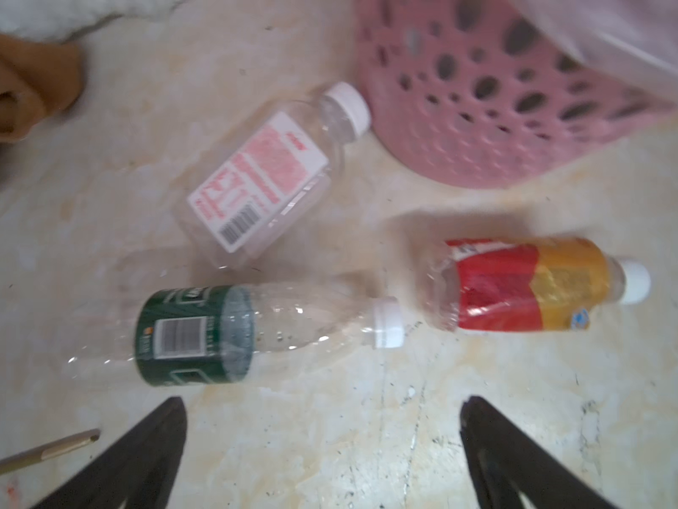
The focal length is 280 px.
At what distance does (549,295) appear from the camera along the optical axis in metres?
0.17

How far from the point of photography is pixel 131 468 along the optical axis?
68 mm

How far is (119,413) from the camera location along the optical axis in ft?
0.72

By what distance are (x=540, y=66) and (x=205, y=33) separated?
0.28 metres

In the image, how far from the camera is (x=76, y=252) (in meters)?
0.24

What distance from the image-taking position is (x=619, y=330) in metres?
0.22

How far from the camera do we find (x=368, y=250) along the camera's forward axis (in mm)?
234

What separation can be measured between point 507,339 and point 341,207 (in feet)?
0.52

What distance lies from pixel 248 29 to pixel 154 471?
0.32m

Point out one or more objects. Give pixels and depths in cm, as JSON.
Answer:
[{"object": "pink-label bottle", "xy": [263, 185], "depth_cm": 19.3}, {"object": "thin gold stick", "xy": [16, 461], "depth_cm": 21.4}, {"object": "red-and-yellow-label bottle", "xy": [528, 287], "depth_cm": 17.3}, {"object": "green-label bottle", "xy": [215, 337], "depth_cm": 16.5}]

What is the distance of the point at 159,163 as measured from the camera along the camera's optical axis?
246 mm

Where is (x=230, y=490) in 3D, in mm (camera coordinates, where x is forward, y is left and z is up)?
(213, 82, -167)

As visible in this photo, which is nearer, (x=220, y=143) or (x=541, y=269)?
(x=541, y=269)

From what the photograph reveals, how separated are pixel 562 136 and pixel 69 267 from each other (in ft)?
1.19

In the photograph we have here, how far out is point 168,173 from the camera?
24.5cm

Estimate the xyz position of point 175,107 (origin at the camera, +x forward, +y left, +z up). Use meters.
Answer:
(0.253, 0.151, 0.126)

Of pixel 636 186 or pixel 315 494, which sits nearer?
pixel 315 494

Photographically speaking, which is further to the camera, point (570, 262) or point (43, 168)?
point (43, 168)
